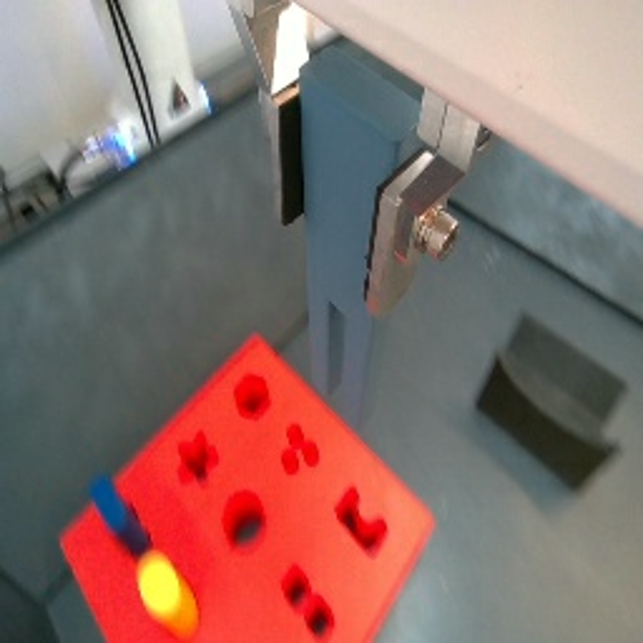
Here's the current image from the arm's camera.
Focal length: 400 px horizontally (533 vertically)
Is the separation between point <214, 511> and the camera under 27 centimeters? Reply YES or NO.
NO

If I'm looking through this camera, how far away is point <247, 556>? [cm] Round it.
33 centimeters

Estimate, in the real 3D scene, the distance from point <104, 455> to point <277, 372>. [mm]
181 millimeters

